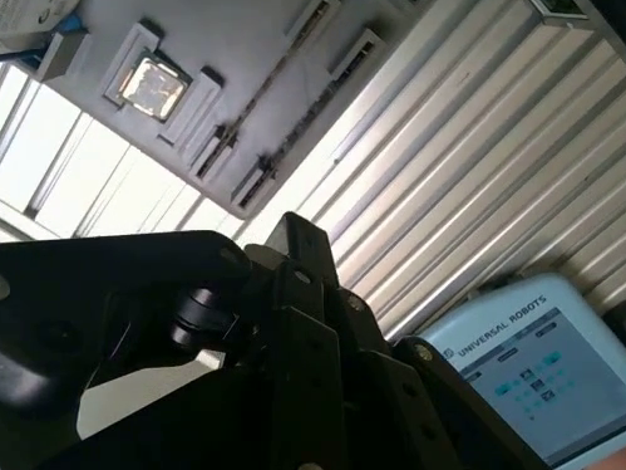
how much deeper in the frame is pixel x=471, y=280 than pixel x=210, y=106
Reply in plain English. -> By about 83 millimetres.
Pixel x=499, y=454 — depth? Reply in plain English. -> 93 millimetres from the camera.
Less than 680 millimetres from the camera: is that where pixel x=54, y=32 is? -> yes
Of pixel x=448, y=214 and pixel x=409, y=388, is the latter farther from the camera? -> no
Looking at this photo, what's the depth of pixel x=97, y=194? Reply in plain English. -> It's 368 millimetres away.
